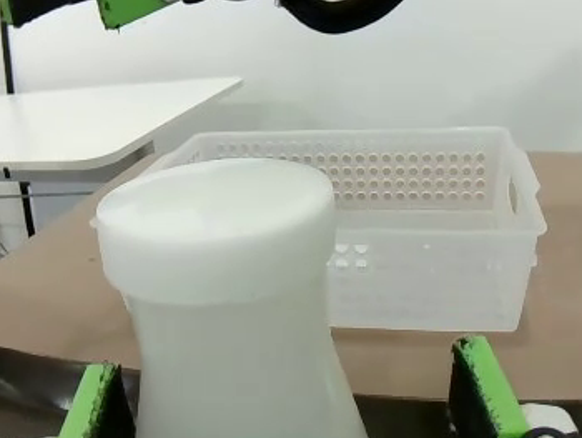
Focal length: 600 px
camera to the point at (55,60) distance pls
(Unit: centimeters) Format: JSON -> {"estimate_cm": 172}
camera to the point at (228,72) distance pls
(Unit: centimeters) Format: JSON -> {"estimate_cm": 150}
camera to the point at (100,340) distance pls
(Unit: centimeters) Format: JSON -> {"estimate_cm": 38}
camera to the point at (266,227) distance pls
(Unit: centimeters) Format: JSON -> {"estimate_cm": 11}
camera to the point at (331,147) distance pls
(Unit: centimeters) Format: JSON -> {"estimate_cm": 53}
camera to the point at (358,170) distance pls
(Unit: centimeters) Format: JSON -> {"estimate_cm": 54}
